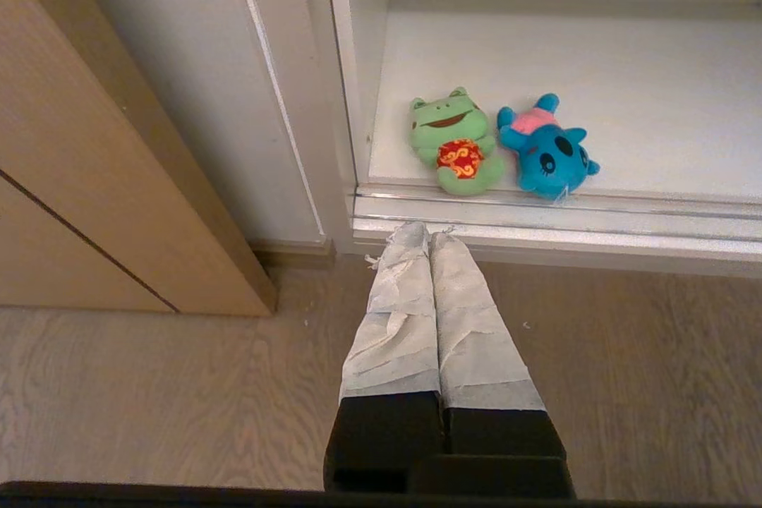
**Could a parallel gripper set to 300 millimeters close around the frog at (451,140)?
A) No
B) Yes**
B)

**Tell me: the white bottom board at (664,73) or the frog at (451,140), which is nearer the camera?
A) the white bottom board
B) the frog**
B)

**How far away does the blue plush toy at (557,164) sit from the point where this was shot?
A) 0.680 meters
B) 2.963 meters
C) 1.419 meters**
A)

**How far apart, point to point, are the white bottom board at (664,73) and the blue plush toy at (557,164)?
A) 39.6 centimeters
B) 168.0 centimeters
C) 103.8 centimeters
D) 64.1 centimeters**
A)

